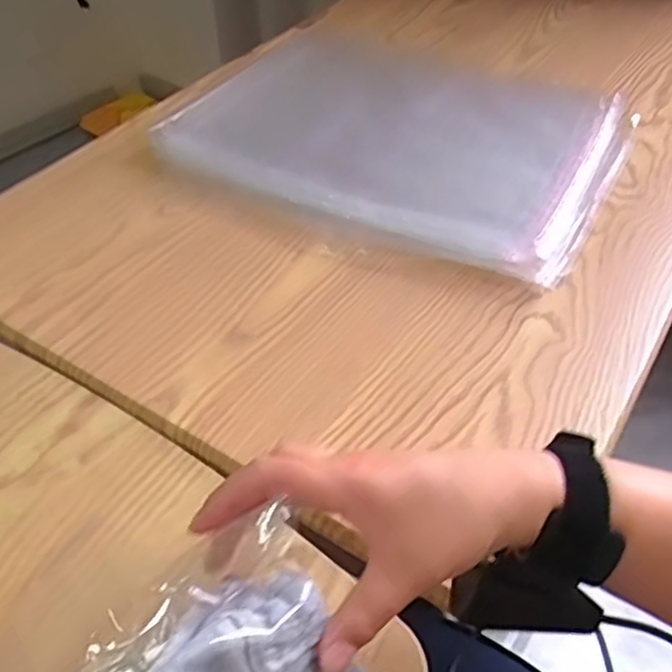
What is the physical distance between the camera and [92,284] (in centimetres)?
56.9

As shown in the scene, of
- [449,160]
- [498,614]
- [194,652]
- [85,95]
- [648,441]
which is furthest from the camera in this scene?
[85,95]

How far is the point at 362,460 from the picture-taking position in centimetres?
30.6

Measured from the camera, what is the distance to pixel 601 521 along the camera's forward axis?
30.0cm

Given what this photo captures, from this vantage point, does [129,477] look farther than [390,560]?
Yes

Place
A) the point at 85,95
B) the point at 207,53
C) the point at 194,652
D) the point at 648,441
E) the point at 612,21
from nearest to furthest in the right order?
the point at 194,652, the point at 612,21, the point at 648,441, the point at 207,53, the point at 85,95

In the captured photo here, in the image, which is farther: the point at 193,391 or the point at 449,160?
the point at 449,160

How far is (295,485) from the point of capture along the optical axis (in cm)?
29.8

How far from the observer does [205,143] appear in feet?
2.244

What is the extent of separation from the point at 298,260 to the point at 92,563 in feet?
0.980

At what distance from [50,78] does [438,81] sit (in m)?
1.739

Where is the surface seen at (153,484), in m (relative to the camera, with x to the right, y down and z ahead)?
(-0.120, 0.098, 0.449)

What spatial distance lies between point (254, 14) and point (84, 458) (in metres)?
1.490

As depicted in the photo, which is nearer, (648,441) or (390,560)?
(390,560)

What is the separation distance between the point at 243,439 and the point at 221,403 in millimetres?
35

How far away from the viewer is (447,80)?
2.681 feet

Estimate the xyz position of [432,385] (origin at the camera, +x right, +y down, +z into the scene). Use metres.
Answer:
(0.070, 0.036, 0.497)

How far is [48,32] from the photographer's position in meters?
2.070

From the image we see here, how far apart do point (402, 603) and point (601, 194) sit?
0.501 metres

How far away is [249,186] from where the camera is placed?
2.158 feet

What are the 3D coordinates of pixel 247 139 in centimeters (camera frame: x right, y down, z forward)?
(-8.9, -19.8, 69.0)

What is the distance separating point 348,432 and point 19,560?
0.216m

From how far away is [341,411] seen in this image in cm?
47.9
